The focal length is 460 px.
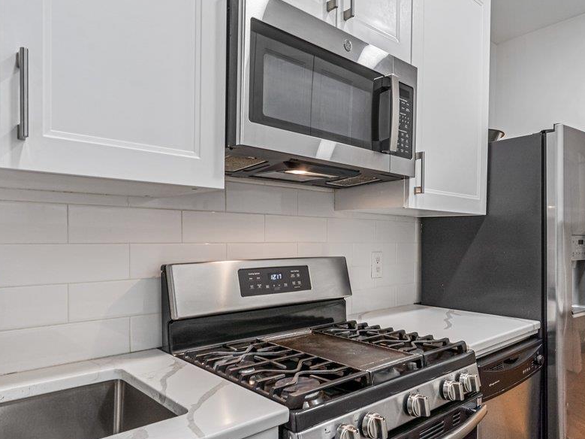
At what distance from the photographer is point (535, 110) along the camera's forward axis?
299cm

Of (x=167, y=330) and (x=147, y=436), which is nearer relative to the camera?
(x=147, y=436)

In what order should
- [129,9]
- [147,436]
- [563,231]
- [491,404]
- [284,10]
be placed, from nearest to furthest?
[147,436], [129,9], [284,10], [491,404], [563,231]

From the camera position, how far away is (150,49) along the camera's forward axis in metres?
1.05

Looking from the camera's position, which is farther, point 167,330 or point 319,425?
point 167,330

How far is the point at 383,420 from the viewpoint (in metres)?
1.00

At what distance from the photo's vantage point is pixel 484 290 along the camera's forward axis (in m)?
2.03

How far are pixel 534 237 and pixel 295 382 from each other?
1302 millimetres

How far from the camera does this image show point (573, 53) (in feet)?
9.23

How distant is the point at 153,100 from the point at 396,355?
916 mm

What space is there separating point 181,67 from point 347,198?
3.10 feet

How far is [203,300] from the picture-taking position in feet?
4.57

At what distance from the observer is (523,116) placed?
10.0 ft

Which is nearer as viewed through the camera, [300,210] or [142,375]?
[142,375]

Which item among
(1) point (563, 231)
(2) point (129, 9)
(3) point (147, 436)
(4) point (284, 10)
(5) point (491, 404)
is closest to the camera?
(3) point (147, 436)

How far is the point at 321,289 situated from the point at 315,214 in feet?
1.03

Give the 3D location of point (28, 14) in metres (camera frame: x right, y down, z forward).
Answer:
(-0.48, -0.37, 0.89)

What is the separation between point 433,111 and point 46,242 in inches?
54.1

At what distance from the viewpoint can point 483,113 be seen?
6.74ft

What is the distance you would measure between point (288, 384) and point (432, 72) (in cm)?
131

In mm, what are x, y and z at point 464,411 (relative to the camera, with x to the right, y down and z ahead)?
(488, 544, 1264)

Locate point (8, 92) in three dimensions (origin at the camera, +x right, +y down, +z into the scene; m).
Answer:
(-0.50, -0.23, 0.87)

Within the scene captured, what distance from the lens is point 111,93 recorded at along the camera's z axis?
99 centimetres
